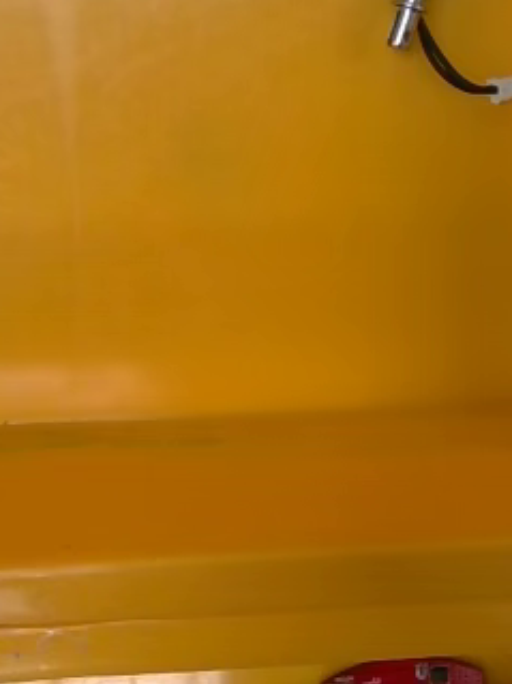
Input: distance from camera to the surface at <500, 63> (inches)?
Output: 8.3 in
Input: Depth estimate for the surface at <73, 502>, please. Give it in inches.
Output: 8.1 in
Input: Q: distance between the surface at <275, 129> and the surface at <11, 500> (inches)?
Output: 4.5 in
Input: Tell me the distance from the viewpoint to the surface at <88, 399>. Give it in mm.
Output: 240 mm
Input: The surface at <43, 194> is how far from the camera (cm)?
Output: 22.2 cm
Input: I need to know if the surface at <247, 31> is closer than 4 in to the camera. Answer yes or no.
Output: No
